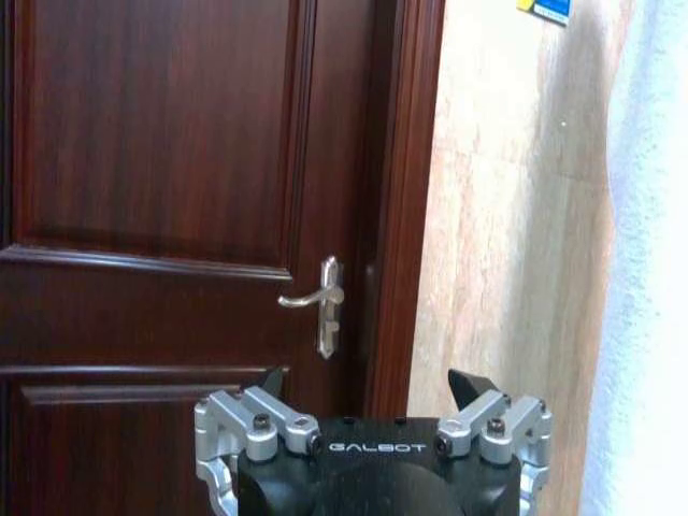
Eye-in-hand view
From this vantage point, how far off is the spot at (204, 257)?
59.6 centimetres
From this vantage point, how far off is the spot at (95, 28)?
52.0 centimetres
From this vantage point, how far off is the spot at (213, 151)?
58.5 centimetres
